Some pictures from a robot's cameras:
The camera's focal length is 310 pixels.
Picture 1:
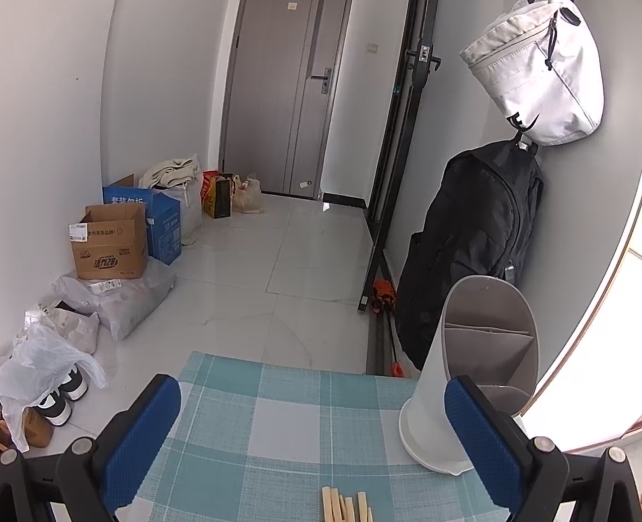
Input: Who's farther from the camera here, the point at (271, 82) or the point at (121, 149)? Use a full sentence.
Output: Between the point at (271, 82) and the point at (121, 149), the greater distance from the camera belongs to the point at (271, 82).
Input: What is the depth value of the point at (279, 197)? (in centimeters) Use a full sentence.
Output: Looking through the camera, the point at (279, 197) is about 242 centimeters away.
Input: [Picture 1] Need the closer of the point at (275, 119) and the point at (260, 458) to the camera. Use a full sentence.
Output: Between the point at (275, 119) and the point at (260, 458), the one that comes first in depth is the point at (260, 458).
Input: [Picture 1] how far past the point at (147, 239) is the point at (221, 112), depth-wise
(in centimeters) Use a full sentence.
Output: Relative to the camera, the point at (221, 112) is deeper than the point at (147, 239) by 113 centimeters.
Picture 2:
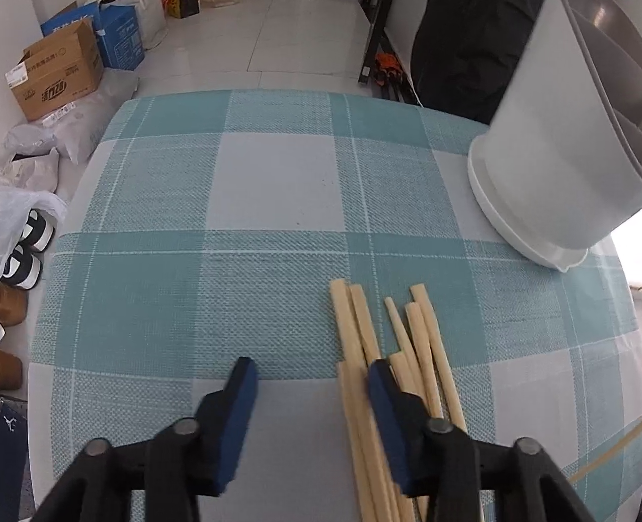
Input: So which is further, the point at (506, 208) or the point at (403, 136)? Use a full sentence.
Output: From the camera's viewpoint, the farther of the point at (506, 208) and the point at (403, 136) is the point at (403, 136).
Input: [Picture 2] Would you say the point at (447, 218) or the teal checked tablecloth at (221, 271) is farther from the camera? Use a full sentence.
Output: From the camera's viewpoint, the farther of the point at (447, 218) and the teal checked tablecloth at (221, 271) is the point at (447, 218).
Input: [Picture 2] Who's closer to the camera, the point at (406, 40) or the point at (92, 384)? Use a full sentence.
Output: Between the point at (406, 40) and the point at (92, 384), the one more in the foreground is the point at (92, 384).
